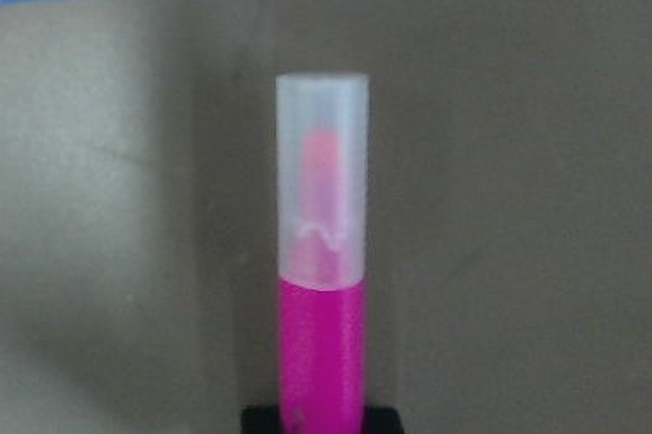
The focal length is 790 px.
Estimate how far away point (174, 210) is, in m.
0.146
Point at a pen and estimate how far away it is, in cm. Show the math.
Position in the image: (319, 108)
Edge pixels: (280, 326), (361, 326)
Span in the image = 361 - 280 = 81 px
Real span ≈ 1.5 cm
Depth = focal length · real span / span in the image = 790 · 1.5 / 81 = 14.6 cm
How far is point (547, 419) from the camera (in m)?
0.158
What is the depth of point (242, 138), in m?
0.143
